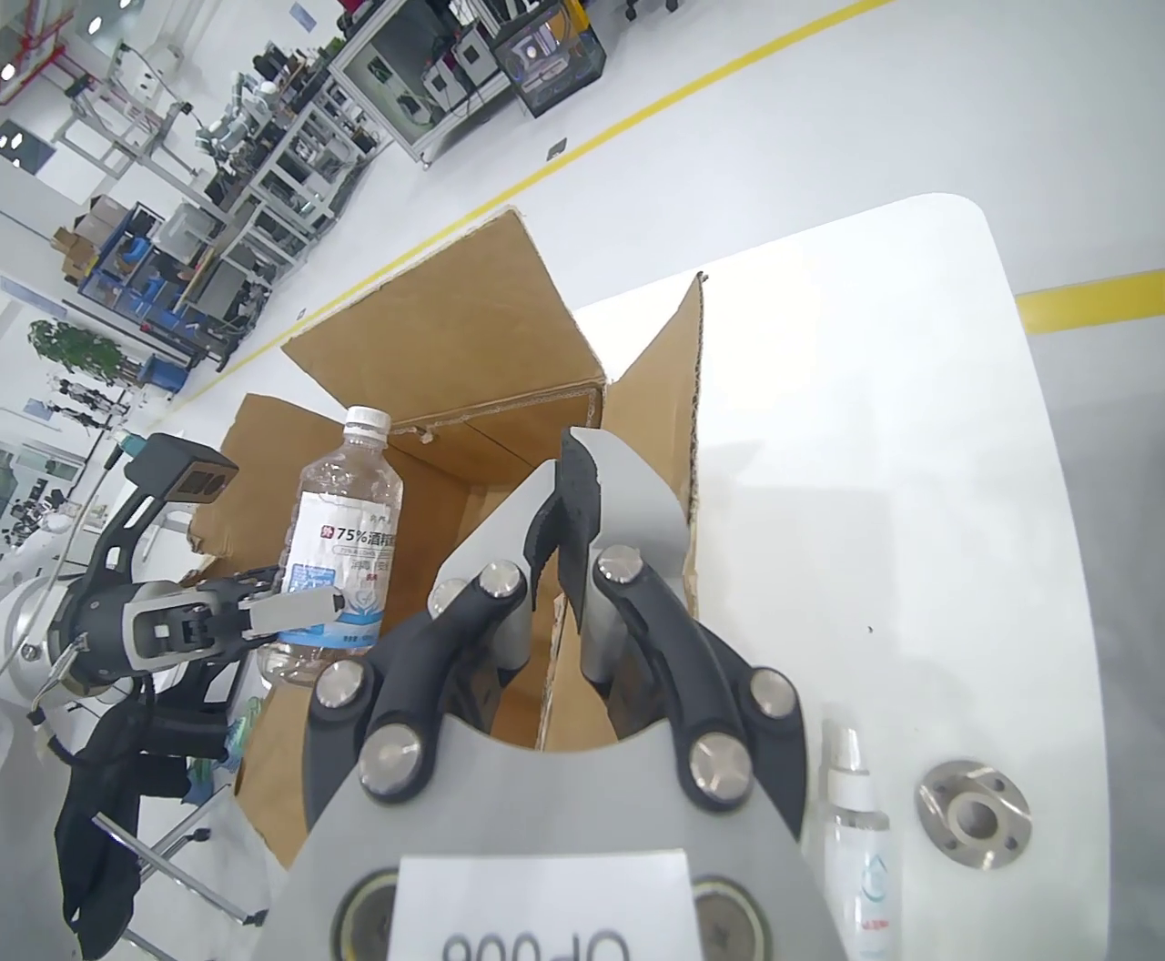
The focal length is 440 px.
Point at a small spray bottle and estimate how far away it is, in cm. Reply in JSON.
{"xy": [859, 867], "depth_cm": 22.5}
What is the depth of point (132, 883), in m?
1.138
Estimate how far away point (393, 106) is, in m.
3.041
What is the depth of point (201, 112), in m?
4.270
